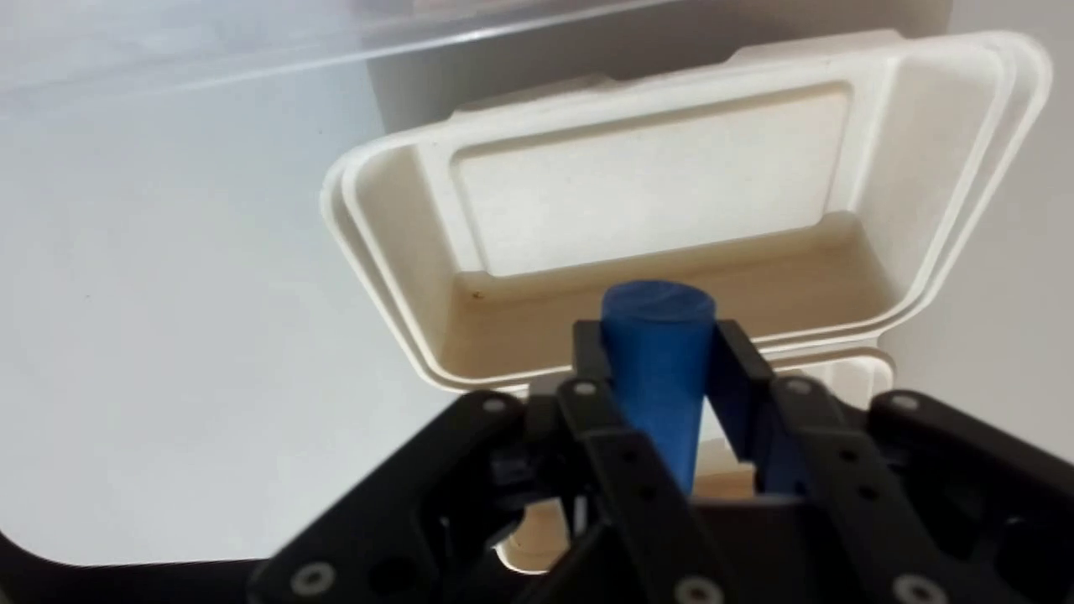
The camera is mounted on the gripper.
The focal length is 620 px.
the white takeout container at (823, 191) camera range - 28.5 centimetres
